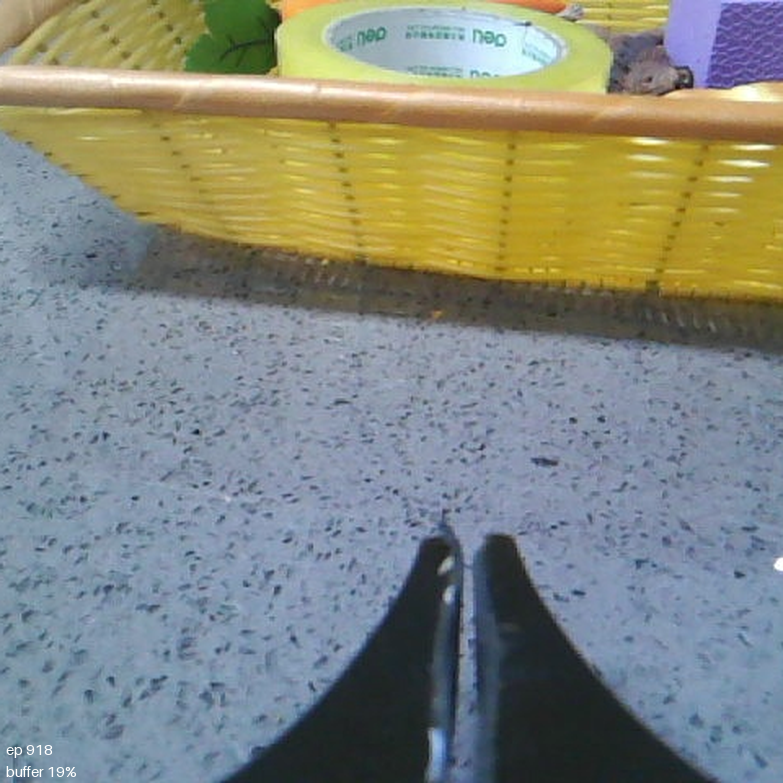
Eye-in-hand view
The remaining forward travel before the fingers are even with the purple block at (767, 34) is 238mm.
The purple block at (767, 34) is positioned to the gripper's right.
